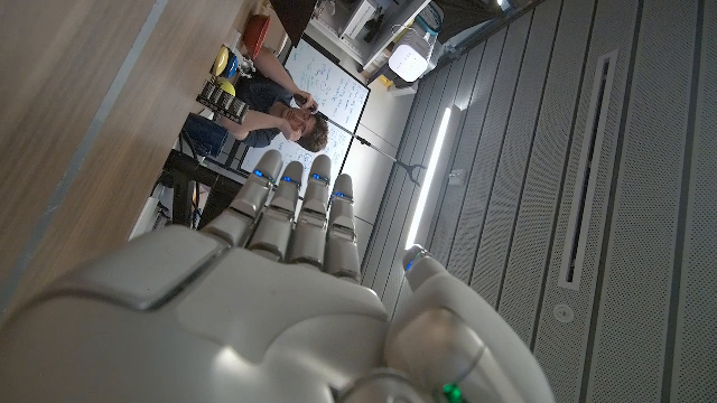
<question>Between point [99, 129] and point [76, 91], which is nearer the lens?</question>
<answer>point [76, 91]</answer>
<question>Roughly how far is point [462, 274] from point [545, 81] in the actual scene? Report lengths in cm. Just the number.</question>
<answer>130</answer>
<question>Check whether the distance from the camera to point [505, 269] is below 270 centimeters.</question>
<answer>Yes</answer>
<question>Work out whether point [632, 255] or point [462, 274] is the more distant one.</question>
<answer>point [462, 274]</answer>
